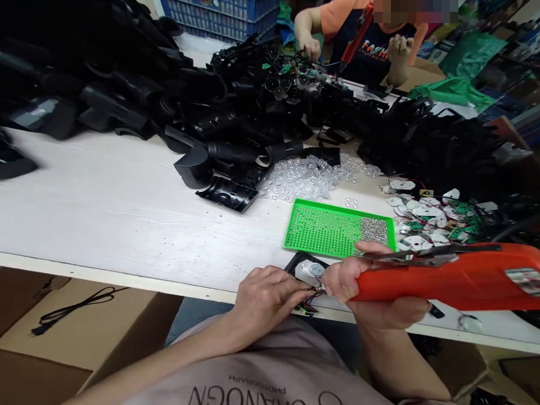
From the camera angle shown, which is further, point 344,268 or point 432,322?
point 432,322

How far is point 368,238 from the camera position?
392 millimetres

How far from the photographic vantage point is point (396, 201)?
456 mm

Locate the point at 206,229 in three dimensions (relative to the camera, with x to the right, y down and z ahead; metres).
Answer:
(-0.128, 0.073, 0.382)

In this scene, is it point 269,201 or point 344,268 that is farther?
point 269,201

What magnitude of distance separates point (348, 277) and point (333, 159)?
45.6 cm

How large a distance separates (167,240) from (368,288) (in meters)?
0.352

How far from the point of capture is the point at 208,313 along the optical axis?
39.7cm

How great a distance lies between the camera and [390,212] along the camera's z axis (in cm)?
46.1

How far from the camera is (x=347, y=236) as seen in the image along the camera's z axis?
1.281 ft

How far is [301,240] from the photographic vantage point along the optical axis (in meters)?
0.376

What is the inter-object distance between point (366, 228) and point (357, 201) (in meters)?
0.102

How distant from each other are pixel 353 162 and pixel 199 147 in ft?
1.442

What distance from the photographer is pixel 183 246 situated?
0.360 meters

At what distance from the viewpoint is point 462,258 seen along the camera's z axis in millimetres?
98

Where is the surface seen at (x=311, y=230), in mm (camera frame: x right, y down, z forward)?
(94, 83, 390)

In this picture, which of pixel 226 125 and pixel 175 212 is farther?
pixel 226 125

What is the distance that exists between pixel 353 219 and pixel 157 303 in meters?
0.540

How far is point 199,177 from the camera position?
1.290 feet

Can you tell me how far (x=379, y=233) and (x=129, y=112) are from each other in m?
0.687

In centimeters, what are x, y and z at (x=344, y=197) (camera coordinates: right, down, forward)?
(20.5, -1.7, 46.8)
